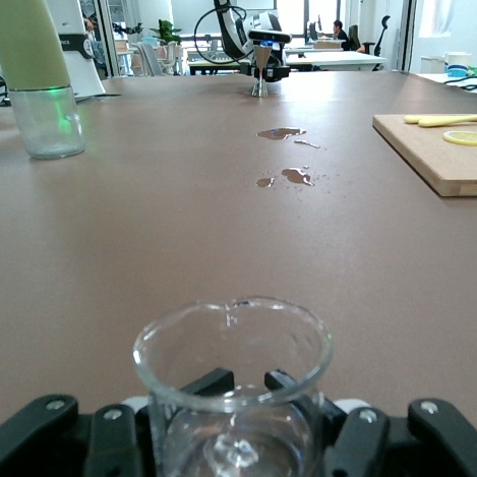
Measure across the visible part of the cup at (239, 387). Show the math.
Real size: about 5.2 cm
Endpoints: (147, 387), (316, 387)
Apparent size = 316 - 147 = 169 px
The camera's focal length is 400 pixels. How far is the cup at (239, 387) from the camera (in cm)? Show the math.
Distance from the camera = focal length * real size / apparent size = 400 * 5.2 / 169 = 12.3 cm
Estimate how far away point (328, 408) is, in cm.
12.1
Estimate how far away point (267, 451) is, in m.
0.11
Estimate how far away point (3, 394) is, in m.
0.16
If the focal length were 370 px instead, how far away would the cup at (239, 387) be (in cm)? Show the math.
Distance from the camera = focal length * real size / apparent size = 370 * 5.2 / 169 = 11.4 cm
